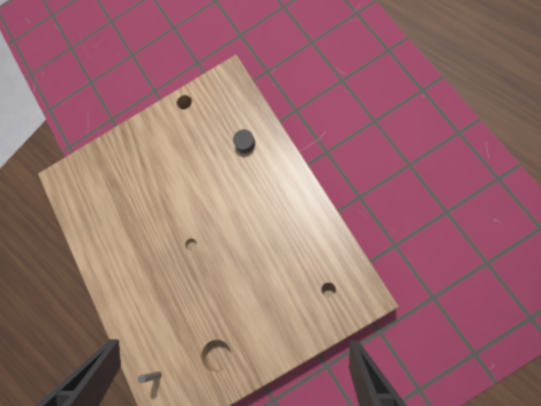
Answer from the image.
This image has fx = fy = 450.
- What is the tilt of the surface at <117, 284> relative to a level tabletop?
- roughly 0°
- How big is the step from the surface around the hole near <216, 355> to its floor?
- roughly 1 cm
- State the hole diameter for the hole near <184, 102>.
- roughly 1 cm
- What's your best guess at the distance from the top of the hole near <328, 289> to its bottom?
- roughly 1 cm
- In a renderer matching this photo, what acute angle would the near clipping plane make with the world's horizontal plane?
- roughly 18°
